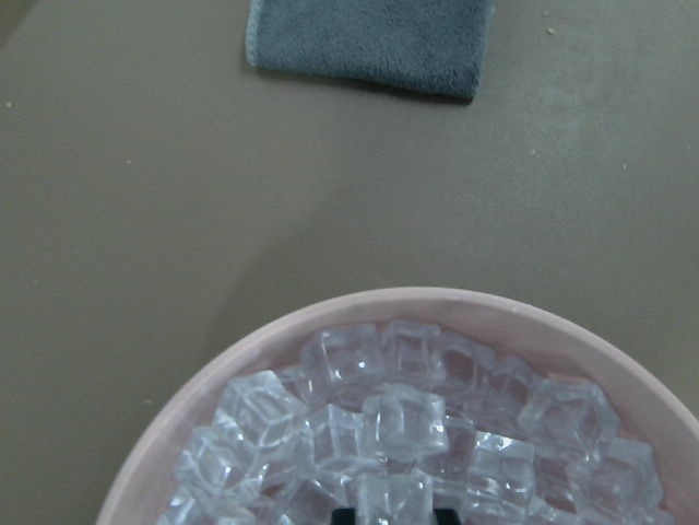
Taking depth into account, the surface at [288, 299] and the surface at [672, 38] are twenty-five centimetres apart.
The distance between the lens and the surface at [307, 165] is twenty-six centimetres.
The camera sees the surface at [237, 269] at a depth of twenty-six centimetres.
